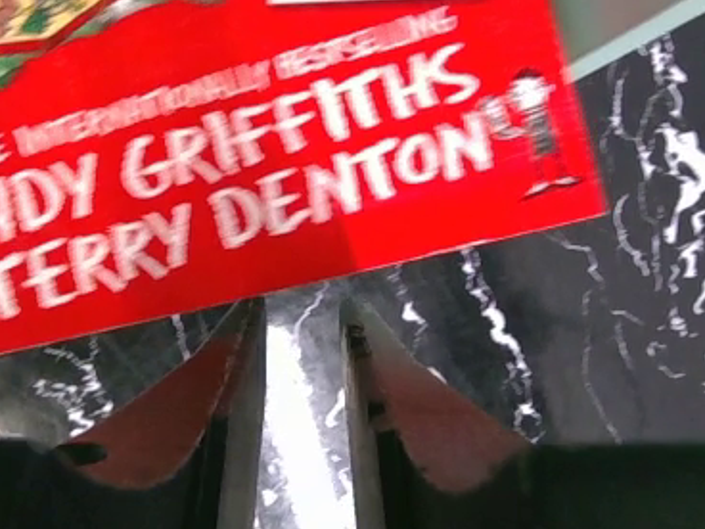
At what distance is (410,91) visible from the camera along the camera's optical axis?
4.82 inches

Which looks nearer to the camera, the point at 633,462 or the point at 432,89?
the point at 633,462

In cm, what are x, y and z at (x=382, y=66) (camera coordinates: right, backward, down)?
(0.5, -12.1, -3.3)

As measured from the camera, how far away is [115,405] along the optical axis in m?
0.320

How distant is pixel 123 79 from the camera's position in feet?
0.379

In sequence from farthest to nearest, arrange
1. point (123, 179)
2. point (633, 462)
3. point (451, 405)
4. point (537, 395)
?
point (537, 395), point (123, 179), point (451, 405), point (633, 462)

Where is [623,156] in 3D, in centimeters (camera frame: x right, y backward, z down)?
(13.3, -36.9, -5.4)

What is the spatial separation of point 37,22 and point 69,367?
0.231 metres

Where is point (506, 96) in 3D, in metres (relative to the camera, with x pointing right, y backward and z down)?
(0.026, -0.125, -0.028)

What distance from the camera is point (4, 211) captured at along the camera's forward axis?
113 mm

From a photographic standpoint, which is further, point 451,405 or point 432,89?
point 432,89

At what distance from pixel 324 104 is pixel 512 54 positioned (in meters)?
0.033

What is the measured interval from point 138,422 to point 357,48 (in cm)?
6.9

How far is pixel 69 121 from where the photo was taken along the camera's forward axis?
11.4 centimetres

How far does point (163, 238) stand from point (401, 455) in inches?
2.28

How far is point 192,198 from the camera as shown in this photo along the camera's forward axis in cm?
11.8

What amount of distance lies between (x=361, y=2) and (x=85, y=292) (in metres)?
0.064

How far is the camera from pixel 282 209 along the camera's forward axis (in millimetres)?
120

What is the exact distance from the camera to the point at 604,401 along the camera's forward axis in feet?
1.197

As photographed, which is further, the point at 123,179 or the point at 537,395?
the point at 537,395

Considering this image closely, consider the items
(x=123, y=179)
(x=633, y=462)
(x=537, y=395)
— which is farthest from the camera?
(x=537, y=395)

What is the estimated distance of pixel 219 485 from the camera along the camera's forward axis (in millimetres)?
73

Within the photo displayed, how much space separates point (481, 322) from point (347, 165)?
0.244m
